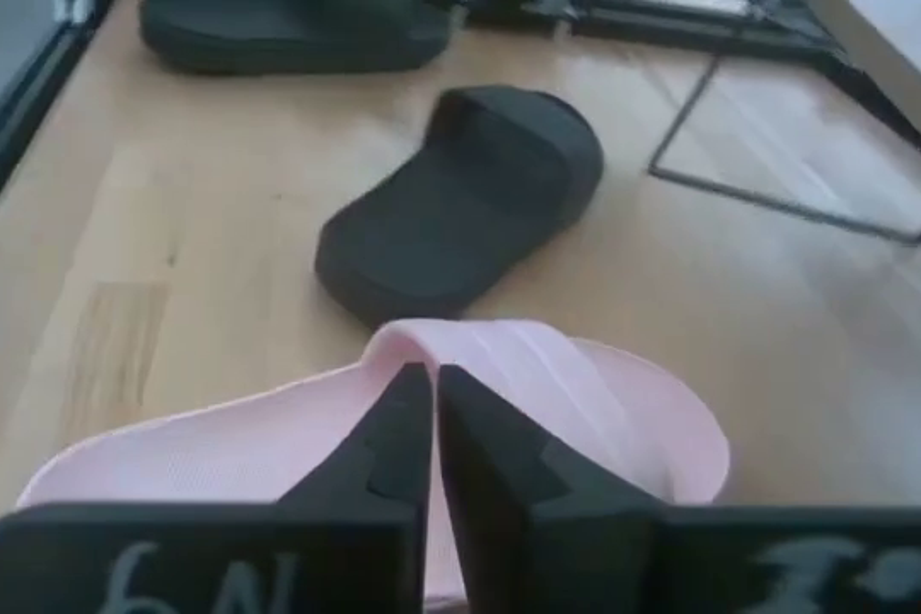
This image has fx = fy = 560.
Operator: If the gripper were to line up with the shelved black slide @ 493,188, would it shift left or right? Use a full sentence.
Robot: The side of the gripper that the shelved black slide @ 493,188 is on is the right.
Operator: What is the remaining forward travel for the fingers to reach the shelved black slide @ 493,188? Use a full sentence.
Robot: The fingertips would draw level with the shelved black slide @ 493,188 after a forward move of 203 mm.
